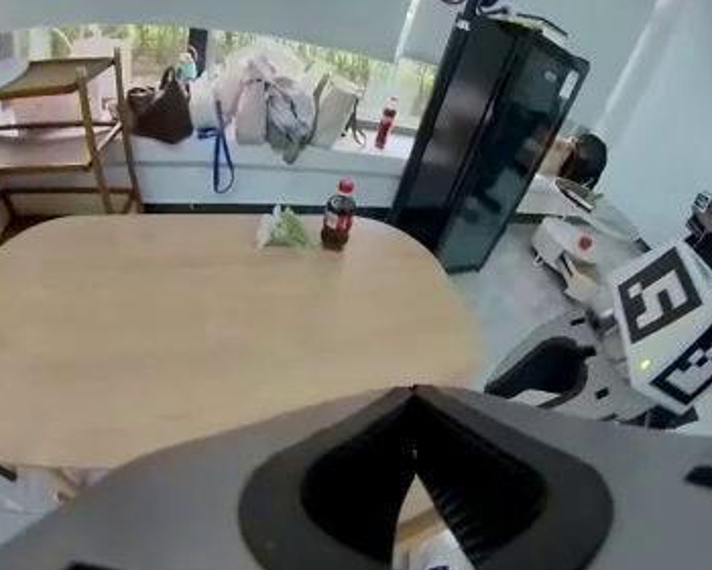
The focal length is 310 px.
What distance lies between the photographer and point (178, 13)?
0.801 meters

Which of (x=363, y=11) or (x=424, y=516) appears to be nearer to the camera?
(x=424, y=516)

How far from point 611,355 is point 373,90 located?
1.507 metres

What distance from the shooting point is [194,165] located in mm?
1100

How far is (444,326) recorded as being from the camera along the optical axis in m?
0.595

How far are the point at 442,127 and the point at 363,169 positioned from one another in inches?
19.13

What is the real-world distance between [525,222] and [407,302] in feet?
5.795

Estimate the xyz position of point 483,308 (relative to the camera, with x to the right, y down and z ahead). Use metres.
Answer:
(0.570, 0.119, 1.325)

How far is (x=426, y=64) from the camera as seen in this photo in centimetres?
117.6

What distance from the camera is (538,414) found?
84 mm

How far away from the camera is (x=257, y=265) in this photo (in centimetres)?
60.4

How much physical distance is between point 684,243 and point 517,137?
3.241 feet

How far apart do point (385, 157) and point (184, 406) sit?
3.975ft

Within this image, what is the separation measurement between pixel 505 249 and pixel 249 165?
1.434m

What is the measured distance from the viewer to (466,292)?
53.87 inches

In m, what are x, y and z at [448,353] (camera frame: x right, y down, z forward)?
(0.167, 0.130, 0.553)

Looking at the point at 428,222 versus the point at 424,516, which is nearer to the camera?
the point at 424,516

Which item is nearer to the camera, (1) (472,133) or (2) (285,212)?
(2) (285,212)

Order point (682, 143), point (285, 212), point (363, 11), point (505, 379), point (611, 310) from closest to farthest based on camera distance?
1. point (611, 310)
2. point (505, 379)
3. point (285, 212)
4. point (363, 11)
5. point (682, 143)

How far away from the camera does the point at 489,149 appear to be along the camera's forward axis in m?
0.915

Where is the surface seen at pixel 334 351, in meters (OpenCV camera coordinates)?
(-0.036, 0.109, 0.514)

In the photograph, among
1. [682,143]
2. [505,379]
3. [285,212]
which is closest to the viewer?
[505,379]

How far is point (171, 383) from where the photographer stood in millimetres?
417
